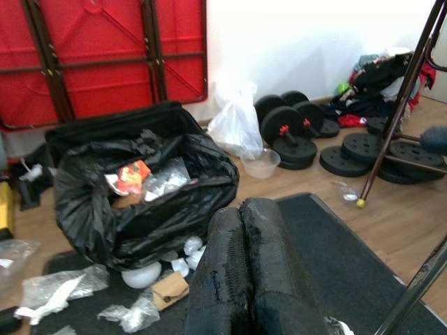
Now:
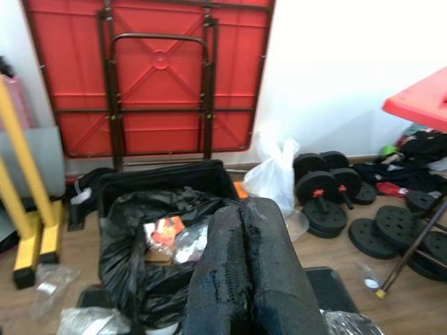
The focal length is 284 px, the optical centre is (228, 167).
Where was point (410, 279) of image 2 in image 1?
[384, 189]
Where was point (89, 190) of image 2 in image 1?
[38, 166]
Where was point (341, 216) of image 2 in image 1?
[310, 147]
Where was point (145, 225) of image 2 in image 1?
[106, 176]
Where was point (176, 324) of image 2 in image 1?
[157, 264]
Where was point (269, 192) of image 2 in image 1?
[235, 136]
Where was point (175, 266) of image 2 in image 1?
[145, 202]
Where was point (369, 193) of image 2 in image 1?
[332, 127]
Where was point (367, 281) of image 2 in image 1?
[345, 196]
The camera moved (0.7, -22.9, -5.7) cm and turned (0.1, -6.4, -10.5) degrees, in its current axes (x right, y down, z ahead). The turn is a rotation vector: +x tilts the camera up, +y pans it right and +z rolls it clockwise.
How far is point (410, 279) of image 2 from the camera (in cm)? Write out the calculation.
Same point in image 1: (384, 189)
Lens distortion: small
With the camera's turn undone = (384, 189) rotated by (-0.1, 6.4, 10.5) degrees = (421, 224)
Parallax in y = 224 − 279 = -55 px
Pixels from centre = 224 − 167 = 57 px
Depth = (focal length × move down − pixels from centre × move ahead) / parallax = (284 × (-22.9) − 57 × (-5.7)) / (-55) = (-6503.6 − (-324.9)) / (-55) = -6178.7 / (-55) = 112.3 cm
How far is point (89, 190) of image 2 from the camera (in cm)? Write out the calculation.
Same point in image 1: (38, 166)
Lens distortion: small
With the camera's turn undone = (38, 166) rotated by (-0.1, 6.4, 10.5) degrees = (84, 137)
Parallax in y = 137 − 190 = -53 px
Pixels from centre = 137 − 167 = -30 px
Depth = (focal length × move down − pixels from centre × move ahead) / parallax = (284 × (-22.9) − (-30) × (-5.7)) / (-53) = (-6503.6 − 171) / (-53) = -6674.6 / (-53) = 125.9 cm
